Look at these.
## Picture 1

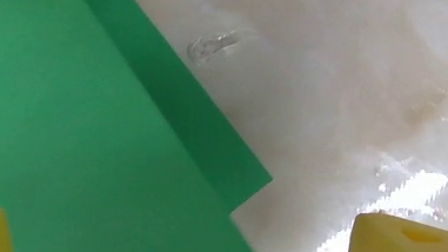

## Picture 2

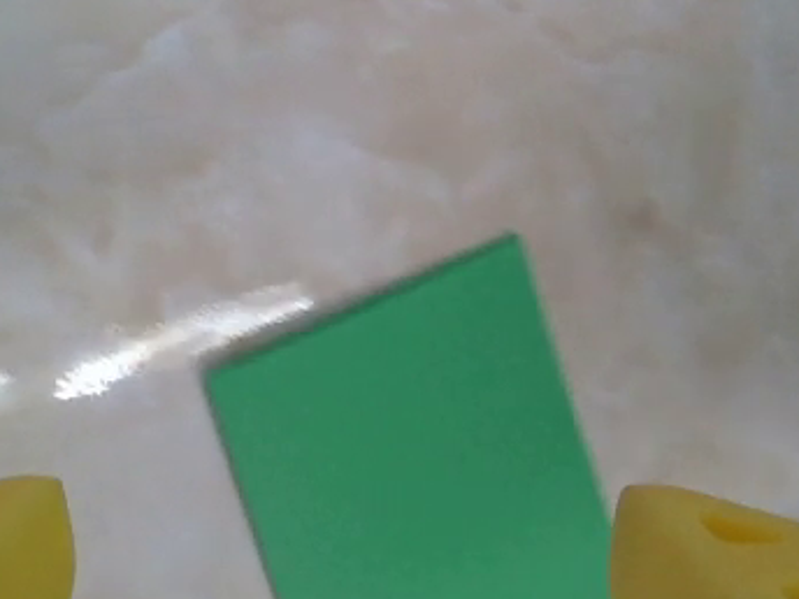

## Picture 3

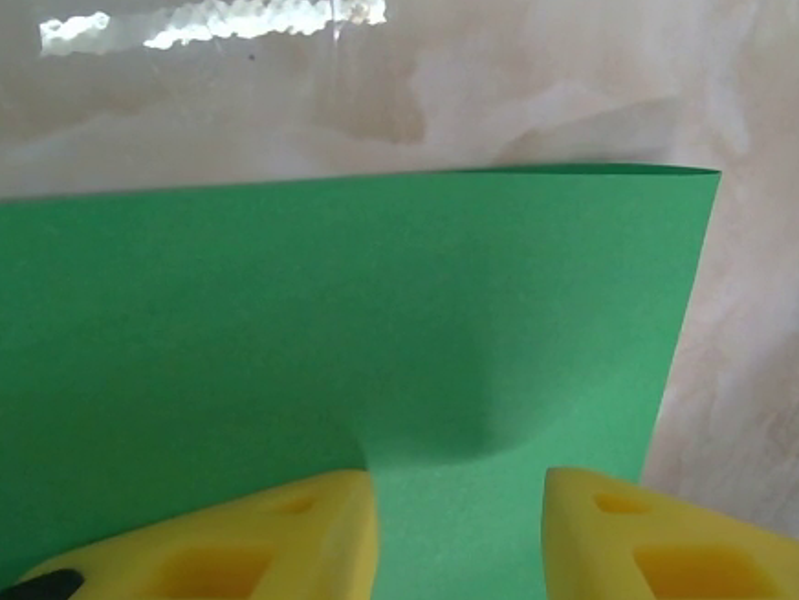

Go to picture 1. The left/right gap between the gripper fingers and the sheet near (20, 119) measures 3.7 cm to the left.
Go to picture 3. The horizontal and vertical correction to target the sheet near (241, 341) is 2.2 cm to the left and 2.9 cm up.
